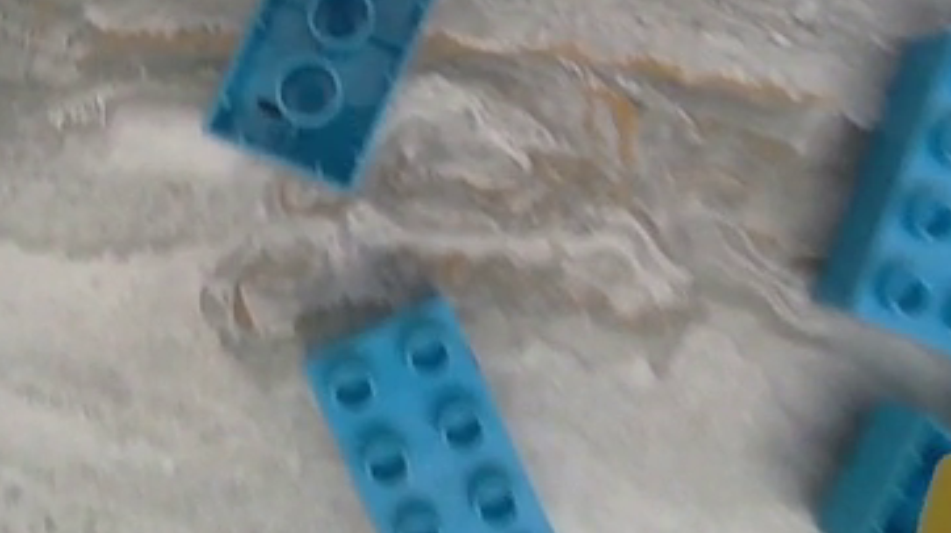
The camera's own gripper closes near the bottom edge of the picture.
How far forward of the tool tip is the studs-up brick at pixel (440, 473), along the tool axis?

The studs-up brick at pixel (440, 473): 8.4 cm.

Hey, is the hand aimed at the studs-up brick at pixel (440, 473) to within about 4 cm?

Nope

